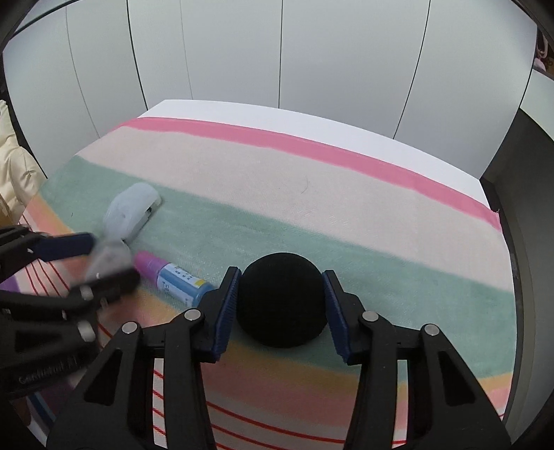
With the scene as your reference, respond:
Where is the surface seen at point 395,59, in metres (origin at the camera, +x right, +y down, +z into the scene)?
(0.373, -0.518, 0.453)

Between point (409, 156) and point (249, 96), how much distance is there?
30.48 inches

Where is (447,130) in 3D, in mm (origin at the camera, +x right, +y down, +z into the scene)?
(609, -334, 537)

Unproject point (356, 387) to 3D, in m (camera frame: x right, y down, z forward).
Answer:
(0.043, 0.091, 0.089)

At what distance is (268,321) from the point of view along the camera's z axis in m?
0.103

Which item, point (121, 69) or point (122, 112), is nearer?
point (121, 69)

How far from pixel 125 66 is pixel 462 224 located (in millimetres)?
1452

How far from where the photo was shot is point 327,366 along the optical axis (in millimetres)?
97

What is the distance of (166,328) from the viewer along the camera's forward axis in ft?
0.236

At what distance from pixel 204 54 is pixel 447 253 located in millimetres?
1018

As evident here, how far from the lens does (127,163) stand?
19.5 cm

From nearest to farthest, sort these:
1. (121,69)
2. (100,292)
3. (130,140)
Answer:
1. (100,292)
2. (130,140)
3. (121,69)

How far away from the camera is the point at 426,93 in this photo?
0.487 meters

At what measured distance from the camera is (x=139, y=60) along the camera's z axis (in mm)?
746

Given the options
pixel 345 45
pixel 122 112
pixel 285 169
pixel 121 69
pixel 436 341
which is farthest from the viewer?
pixel 122 112

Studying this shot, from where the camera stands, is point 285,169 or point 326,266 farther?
point 285,169

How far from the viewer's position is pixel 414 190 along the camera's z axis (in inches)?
7.03

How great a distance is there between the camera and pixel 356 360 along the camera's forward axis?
0.208ft

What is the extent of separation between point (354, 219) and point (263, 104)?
2.649 feet

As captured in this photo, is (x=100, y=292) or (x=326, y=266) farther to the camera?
(x=326, y=266)

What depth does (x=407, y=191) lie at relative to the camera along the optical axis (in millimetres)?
177

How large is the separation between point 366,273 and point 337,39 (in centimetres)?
72.7

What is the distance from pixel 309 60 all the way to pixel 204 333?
0.801 metres
